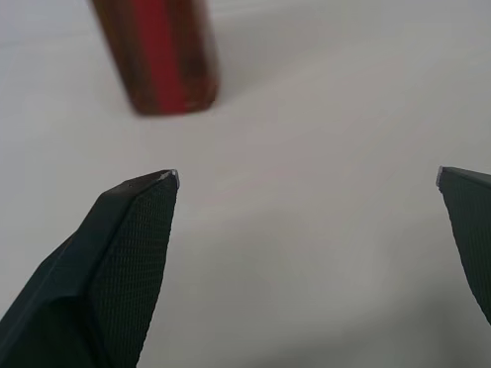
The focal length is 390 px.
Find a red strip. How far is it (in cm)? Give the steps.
Pixel: (149, 12)
Opposite edges: (134, 14), (165, 6)
Size in the image = sqrt((165 - 134)^2 + (14 - 6)^2) = 32 px
Physical size: about 1.4 cm
Distance from the camera = focal length * physical size / size in the image = 390 * 1.4 / 32 = 17.1 cm
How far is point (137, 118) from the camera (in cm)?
21.7
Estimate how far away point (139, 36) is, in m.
0.179
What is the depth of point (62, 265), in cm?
6.1
